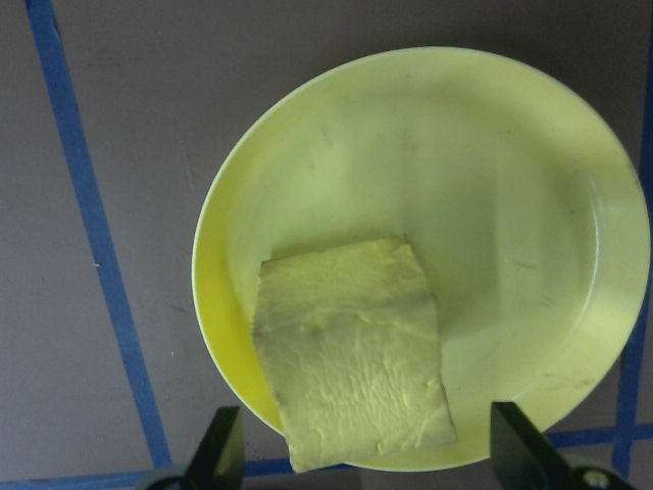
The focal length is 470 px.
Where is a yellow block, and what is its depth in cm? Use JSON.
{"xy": [352, 352], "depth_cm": 15.7}
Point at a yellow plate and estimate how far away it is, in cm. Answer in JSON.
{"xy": [531, 224], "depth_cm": 20.0}
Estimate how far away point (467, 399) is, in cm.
22.6
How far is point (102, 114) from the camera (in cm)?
19.0
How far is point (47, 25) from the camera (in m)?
0.179
